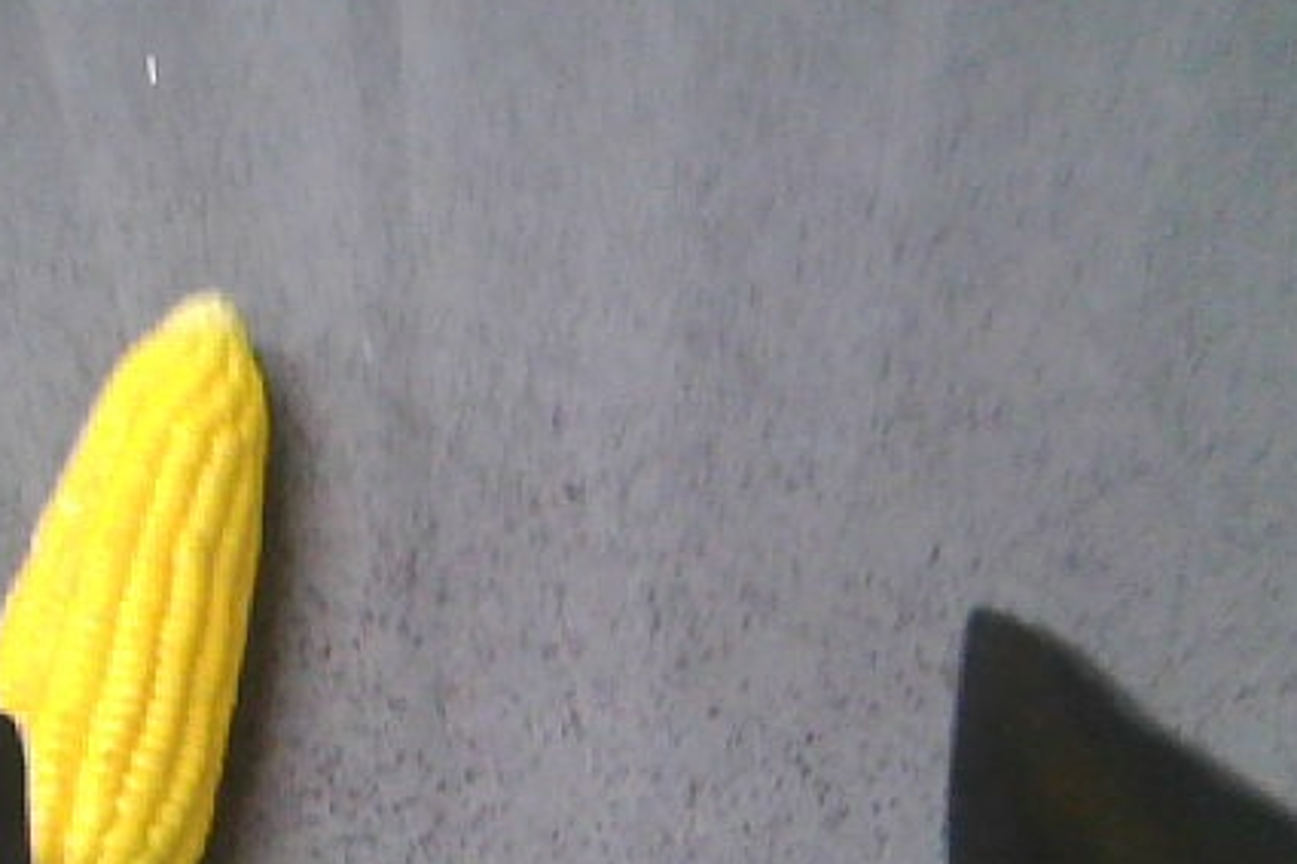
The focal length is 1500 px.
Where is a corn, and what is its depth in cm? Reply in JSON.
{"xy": [123, 627], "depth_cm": 29.8}
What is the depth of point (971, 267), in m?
0.45
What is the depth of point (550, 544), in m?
0.37
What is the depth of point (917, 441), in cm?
39.2
